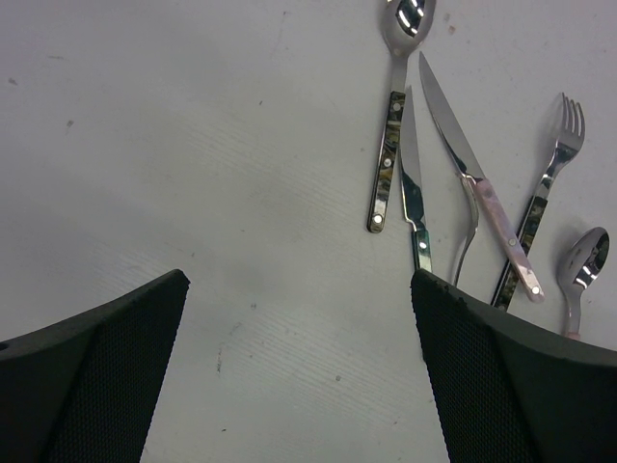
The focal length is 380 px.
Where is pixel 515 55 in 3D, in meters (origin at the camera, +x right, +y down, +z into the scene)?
(0.178, -0.159, 0.329)

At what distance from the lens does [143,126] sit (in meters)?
0.280

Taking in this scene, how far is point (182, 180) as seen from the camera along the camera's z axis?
0.285 meters

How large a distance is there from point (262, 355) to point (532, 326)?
0.241 m

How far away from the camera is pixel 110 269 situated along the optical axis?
0.277 metres

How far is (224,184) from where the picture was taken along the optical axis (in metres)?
0.290

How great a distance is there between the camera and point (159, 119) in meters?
0.282

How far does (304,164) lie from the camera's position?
11.82 inches

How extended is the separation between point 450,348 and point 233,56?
27.0cm

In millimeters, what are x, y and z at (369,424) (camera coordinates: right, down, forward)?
(46, 160, 313)

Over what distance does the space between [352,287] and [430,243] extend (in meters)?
0.077

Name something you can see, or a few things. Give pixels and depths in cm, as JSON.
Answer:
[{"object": "pink handle", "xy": [482, 188], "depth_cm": 31.6}, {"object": "spoon bowl", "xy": [586, 258], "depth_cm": 32.0}, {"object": "fork", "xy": [551, 174], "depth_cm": 32.8}, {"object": "dark handle", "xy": [390, 145], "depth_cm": 30.2}, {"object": "small knife", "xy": [413, 207], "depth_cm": 31.3}]

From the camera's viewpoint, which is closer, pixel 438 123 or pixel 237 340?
pixel 237 340

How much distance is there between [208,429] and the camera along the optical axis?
29.1cm

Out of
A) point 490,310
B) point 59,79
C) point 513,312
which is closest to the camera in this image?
point 490,310

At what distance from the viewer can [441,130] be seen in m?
0.318

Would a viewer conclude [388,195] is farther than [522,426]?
Yes
